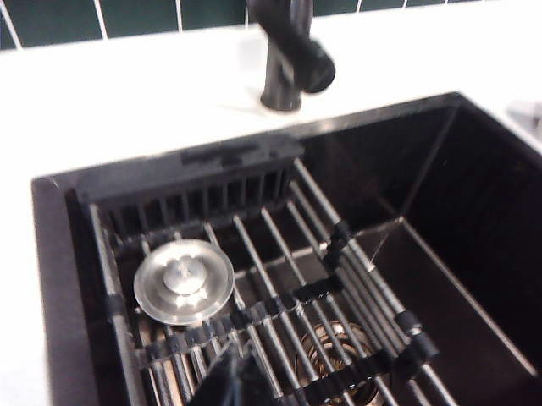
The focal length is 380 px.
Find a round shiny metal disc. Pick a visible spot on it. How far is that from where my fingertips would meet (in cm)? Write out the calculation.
Where the fingertips would meet: at (240, 357), depth ≈ 9.5 cm
Round shiny metal disc: at (183, 282), depth ≈ 33.4 cm
Ahead = object depth − fingertip depth = 33.4 − 9.5 = 23.9 cm
Right of the fingertips ≈ -7.3 cm
Down from the fingertips ≈ 3.1 cm
Distance = √(ahead² + right² + down²) = √(23.9² + (-7.3)² + 3.1²) = 25.2 cm
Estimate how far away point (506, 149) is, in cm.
43.9
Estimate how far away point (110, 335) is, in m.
0.27
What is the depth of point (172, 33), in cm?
41.6
